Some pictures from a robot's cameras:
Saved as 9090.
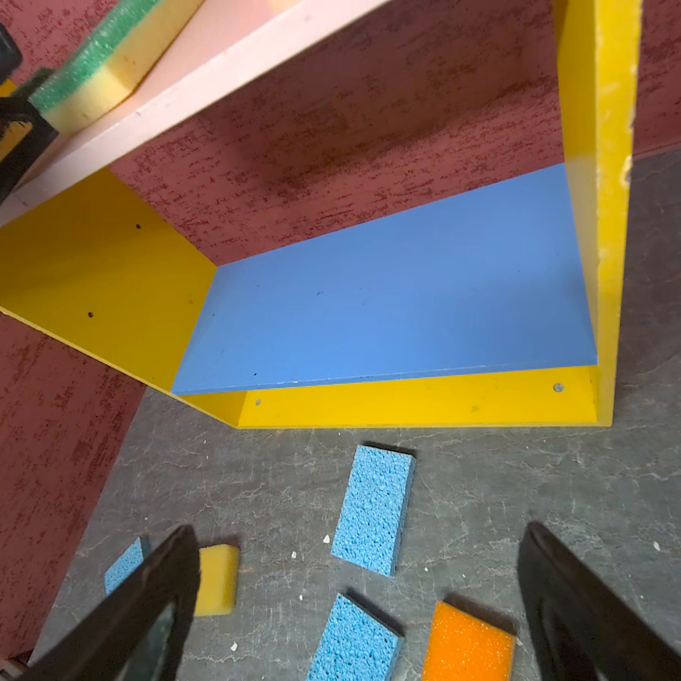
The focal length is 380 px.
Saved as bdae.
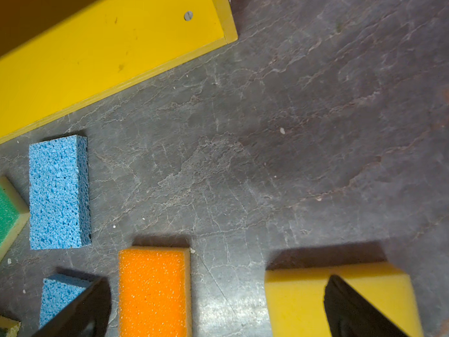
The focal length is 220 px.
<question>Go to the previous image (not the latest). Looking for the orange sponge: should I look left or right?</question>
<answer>right</answer>
